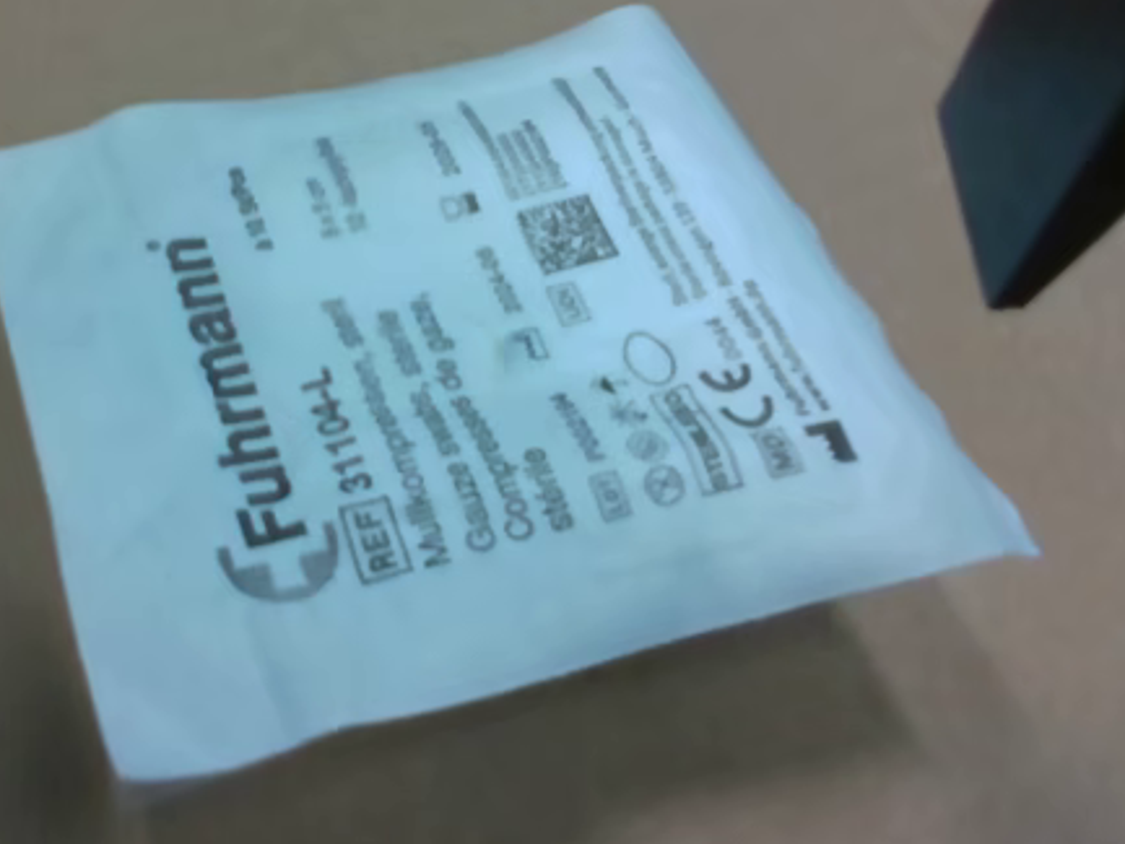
From this photo, how wide is the plain white padded packet at <455, 383>? Tell me briefly.
Answer:
Close to 77 mm.
What's the z-distance of the plain white padded packet at <455, 383> from the camera? Tell me briefly.
Answer:
About 145 mm from the camera.
